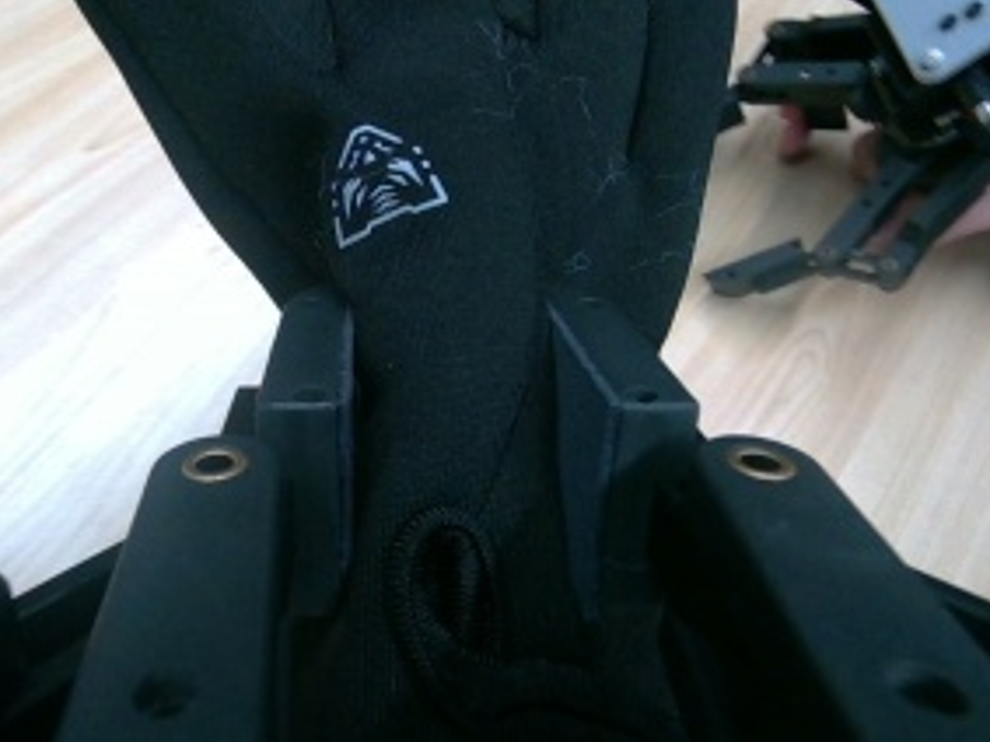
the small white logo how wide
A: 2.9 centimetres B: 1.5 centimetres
B: 1.5 centimetres
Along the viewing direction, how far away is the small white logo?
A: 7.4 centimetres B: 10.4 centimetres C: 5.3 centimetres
B: 10.4 centimetres
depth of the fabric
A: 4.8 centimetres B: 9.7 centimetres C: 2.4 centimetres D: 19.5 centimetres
B: 9.7 centimetres
